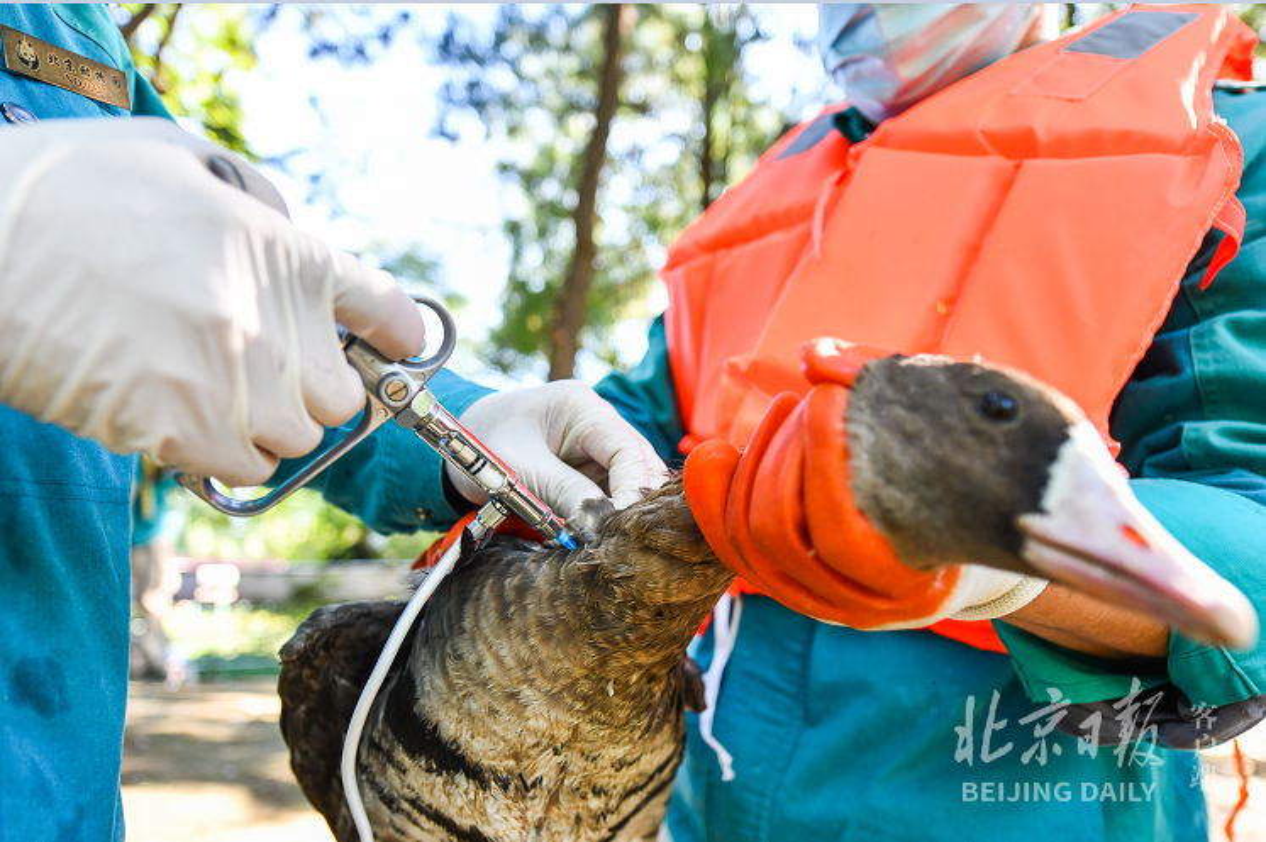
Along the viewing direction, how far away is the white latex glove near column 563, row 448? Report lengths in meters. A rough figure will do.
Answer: 0.42
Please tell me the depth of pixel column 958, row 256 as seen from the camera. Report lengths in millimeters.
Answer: 414
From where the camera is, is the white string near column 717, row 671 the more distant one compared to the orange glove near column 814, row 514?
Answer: Yes.
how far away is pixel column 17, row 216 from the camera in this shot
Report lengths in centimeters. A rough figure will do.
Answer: 24
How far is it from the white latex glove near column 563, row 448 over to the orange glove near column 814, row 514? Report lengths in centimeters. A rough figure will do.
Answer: 19
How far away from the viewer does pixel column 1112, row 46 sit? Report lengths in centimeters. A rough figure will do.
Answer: 43
